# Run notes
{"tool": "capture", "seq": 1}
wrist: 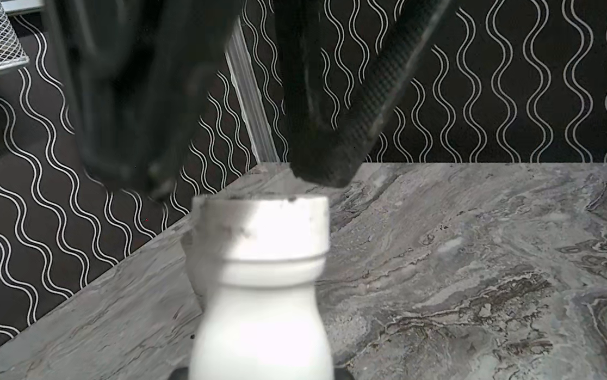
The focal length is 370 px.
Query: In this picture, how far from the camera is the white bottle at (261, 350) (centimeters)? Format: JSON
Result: {"answer_cm": 7.2}
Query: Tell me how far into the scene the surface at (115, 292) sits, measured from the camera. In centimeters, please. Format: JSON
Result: {"answer_cm": 50.3}
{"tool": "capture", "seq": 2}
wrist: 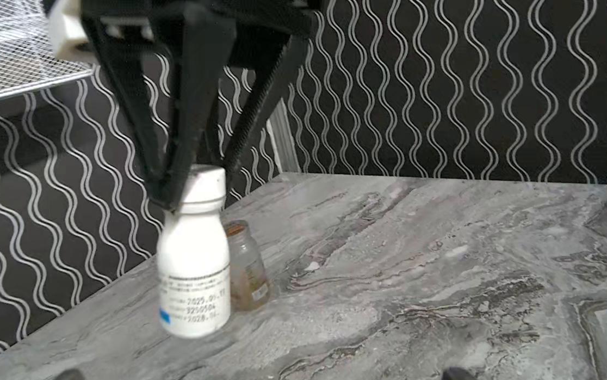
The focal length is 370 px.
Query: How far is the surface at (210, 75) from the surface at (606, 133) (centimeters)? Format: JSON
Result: {"answer_cm": 62.1}
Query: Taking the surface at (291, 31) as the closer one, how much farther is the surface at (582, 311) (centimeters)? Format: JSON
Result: {"answer_cm": 20.5}
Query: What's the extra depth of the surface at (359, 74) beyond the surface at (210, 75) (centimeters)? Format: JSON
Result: {"answer_cm": 61.4}
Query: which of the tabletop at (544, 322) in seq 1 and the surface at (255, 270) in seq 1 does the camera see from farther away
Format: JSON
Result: {"answer": "tabletop at (544, 322) in seq 1"}
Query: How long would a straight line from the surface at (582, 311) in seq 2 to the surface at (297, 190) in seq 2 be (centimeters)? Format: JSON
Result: {"answer_cm": 50.0}
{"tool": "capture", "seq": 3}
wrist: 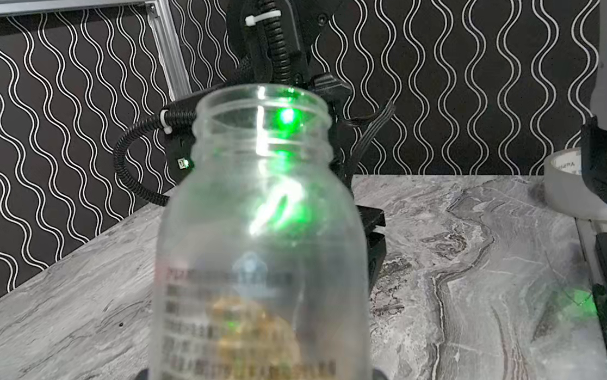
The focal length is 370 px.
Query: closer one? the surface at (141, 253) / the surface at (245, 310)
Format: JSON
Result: {"answer": "surface at (245, 310)"}
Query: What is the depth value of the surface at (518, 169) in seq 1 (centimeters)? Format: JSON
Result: {"answer_cm": 52.8}
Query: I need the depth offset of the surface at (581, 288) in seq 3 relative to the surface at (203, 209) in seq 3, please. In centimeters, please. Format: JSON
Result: {"answer_cm": 28.7}
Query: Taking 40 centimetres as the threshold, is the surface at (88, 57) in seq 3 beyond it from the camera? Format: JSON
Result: {"answer": true}
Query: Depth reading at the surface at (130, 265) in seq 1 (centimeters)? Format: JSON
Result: {"answer_cm": 56.2}
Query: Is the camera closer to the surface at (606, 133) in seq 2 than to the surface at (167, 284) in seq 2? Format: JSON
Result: {"answer": false}
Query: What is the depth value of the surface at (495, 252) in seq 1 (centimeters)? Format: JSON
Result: {"answer_cm": 39.3}
